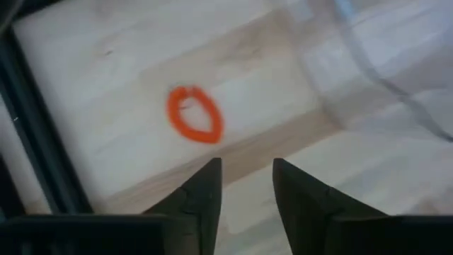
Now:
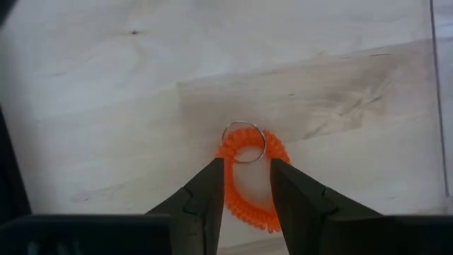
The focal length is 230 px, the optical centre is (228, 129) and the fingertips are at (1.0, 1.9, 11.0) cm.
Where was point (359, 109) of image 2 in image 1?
[245, 60]
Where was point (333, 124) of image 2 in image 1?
[232, 73]
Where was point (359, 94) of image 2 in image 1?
[243, 51]
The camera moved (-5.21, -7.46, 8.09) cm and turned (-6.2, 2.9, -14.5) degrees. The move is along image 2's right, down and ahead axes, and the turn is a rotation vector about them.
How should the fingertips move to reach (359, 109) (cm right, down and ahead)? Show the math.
In image 1: (245, 60)
Lens distortion: small
Corrected for the turn = (245, 60) rotated by (6.2, -2.9, 14.5) degrees = (254, 38)
Parallax in x = 254 - 359 = -105 px
Pixels from centre = 254 - 228 = 26 px
Depth = (focal length * move right - pixels from centre * move ahead) / parallax = (230 * (-5.21) - 26 * 8.09) / (-105) = (-1198.3 - 210.34) / (-105) = -1408.64 / (-105) = 13.4 cm
Right of the camera = (x - centre x) * depth / focal length = (359 - 228) * 13.4 / 230 = 7.6 cm
Down from the camera = (y - centre y) * depth / focal length = (109 - 129) * 13.4 / 230 = -1.2 cm
From the fingertips = (right, down, depth) - fingertips = (7.6, -1.2, 13.4) - (1.0, 1.9, 11.0) = (6.6, -3.1, 2.4) cm
Between the fingers? no
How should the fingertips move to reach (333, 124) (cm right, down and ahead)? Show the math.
In image 1: (232, 73)
Lens distortion: small
Corrected for the turn = (232, 73) rotated by (6.2, -2.9, 14.5) degrees = (238, 48)
Parallax in x = 238 - 333 = -95 px
Pixels from centre = 238 - 228 = 10 px
Depth = (focal length * move right - pixels from centre * move ahead) / parallax = (230 * (-5.21) - 10 * 8.09) / (-95) = (-1198.3 - 80.9) / (-95) = -1279.2 / (-95) = 13.5 cm
Right of the camera = (x - centre x) * depth / focal length = (333 - 228) * 13.5 / 230 = 6.2 cm
Down from the camera = (y - centre y) * depth / focal length = (124 - 129) * 13.5 / 230 = -0.3 cm
From the fingertips = (right, down, depth) - fingertips = (6.2, -0.3, 13.5) - (1.0, 1.9, 11.0) = (5.2, -2.2, 2.5) cm
Between the fingers? no
